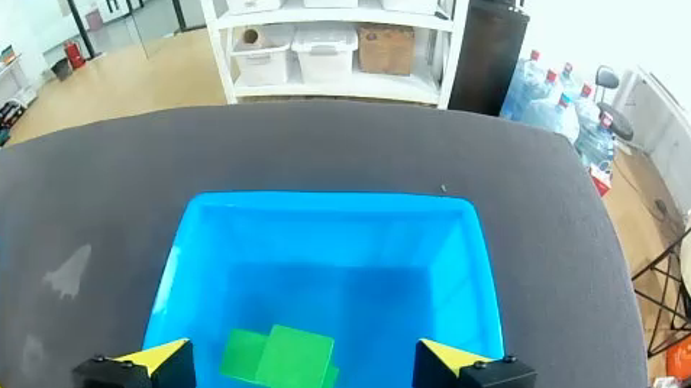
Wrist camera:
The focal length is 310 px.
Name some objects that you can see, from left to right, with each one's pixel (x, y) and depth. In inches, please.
green block: [244, 349]; 6.8 in
white storage bin: [267, 64]; 49.9 in
white storage bin: [325, 54]; 47.1 in
cardboard box: [383, 49]; 49.2 in
white shelf: [419, 87]; 51.9 in
large water bottle: [528, 71]; 41.1 in
large water bottle: [558, 116]; 35.0 in

